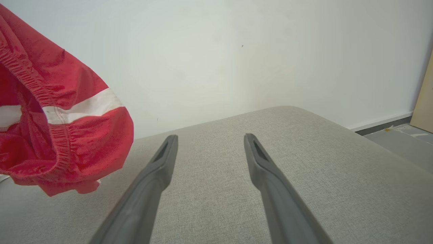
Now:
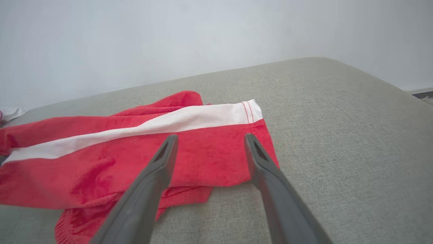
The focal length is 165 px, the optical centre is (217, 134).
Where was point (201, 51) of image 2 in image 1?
[185, 106]
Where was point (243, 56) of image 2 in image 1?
[222, 108]
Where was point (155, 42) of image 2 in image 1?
[145, 101]
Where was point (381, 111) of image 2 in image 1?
[330, 157]
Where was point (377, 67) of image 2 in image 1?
[339, 107]
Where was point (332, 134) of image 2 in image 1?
[290, 181]
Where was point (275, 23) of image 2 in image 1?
[246, 81]
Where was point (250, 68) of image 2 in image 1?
[227, 121]
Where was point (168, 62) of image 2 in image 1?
[156, 117]
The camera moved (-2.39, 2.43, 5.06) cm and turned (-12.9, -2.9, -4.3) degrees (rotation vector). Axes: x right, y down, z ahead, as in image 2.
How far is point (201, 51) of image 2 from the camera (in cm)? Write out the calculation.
In image 1: (185, 106)
Lens distortion: small
Corrected for the turn = (185, 106) rotated by (12.9, 2.9, 4.3) degrees = (195, 64)
Parallax in y = 64 − 51 = 13 px
Pixels from centre = 64 − 134 = -70 px
Depth = (focal length × move down − pixels from centre × move ahead) ÷ parallax = (165 × 2.43 − (-70) × 5.06) ÷ 13 = (400.95 − (-354.2)) ÷ 13 = 755.15 ÷ 13 = 58.1 cm
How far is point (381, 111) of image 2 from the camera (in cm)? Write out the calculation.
In image 1: (330, 157)
Lens distortion: too large to triangulate
Depth by eye ≈ 22.8 cm
